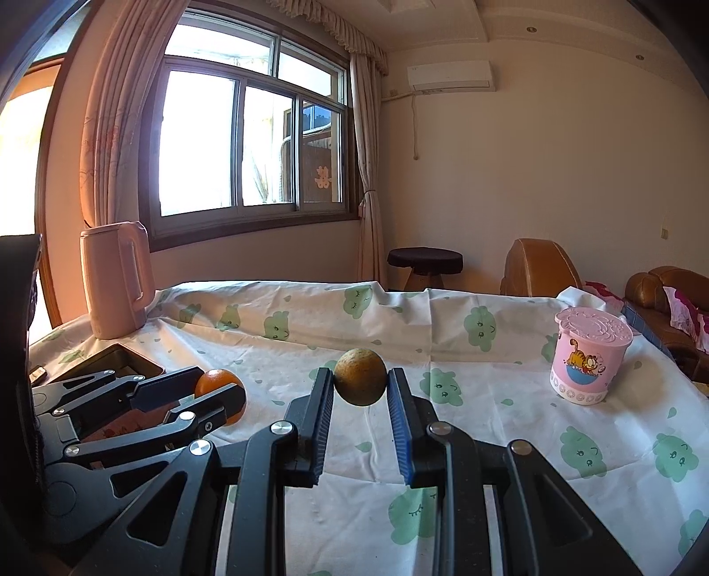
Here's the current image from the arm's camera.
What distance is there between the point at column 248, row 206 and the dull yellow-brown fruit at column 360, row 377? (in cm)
Approximately 162.7 cm
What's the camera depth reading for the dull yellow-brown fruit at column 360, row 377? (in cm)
Approximately 11.4 cm
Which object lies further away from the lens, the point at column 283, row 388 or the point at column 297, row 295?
The point at column 297, row 295
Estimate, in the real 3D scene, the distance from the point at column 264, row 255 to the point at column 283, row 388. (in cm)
Approximately 143.2 cm
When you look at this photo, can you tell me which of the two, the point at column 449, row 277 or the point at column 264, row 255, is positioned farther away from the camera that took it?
The point at column 449, row 277
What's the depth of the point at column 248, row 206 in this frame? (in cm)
Approximately 146.6 cm
